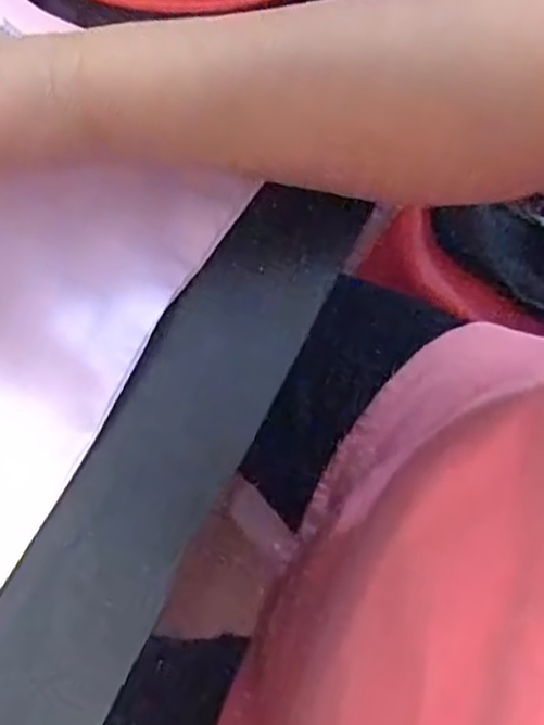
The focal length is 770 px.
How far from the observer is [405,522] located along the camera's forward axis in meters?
0.333

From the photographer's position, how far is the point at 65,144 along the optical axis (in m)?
0.249

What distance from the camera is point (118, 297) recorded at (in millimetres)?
287

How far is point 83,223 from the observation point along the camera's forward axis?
28.0 cm

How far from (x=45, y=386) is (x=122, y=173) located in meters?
0.083

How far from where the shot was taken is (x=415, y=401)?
487mm

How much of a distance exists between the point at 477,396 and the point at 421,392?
0.105 ft

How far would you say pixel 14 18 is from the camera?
32.7cm

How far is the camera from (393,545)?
0.331m

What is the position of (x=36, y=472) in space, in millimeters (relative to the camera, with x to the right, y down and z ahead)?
(-83, 38, 271)

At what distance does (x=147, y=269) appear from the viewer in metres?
0.293

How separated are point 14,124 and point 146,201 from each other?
0.203 ft

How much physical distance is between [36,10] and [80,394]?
0.190 meters

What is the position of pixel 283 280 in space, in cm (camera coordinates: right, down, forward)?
(0.5, -3.5, 32.3)

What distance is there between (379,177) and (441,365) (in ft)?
0.709

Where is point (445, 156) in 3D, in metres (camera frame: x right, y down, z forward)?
(0.067, -0.080, 0.297)

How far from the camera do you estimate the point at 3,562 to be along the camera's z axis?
0.263 m
